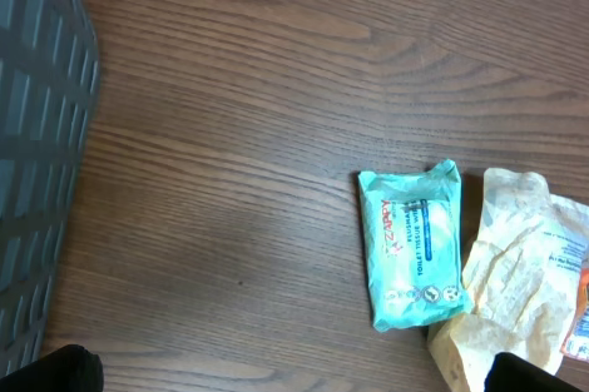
Q1. In this image, is the orange packet near (x=587, y=345) less than 200 millimetres from the tips of the fingers? (yes/no)
A1. No.

Q2. Along the approach direction, how far is the teal packet near (x=409, y=202) past the fingertips, in mm? No need to be exact. Just the number.
A2. 212

Q3. So is the teal packet near (x=409, y=202) left of the fingers, or right of them?
A3. right

